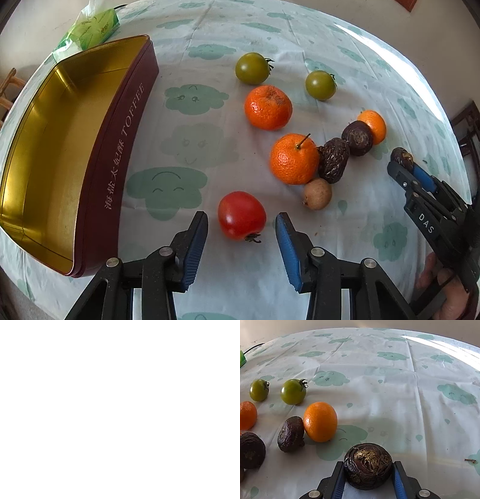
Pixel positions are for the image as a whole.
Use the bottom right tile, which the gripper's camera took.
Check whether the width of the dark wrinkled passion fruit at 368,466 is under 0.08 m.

Yep.

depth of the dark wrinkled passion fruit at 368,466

Around 4.1 in.

